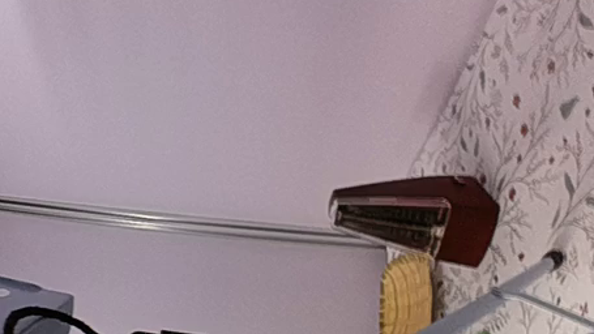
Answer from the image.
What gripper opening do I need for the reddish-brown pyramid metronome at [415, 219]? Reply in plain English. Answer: Approximately 0.086 meters.
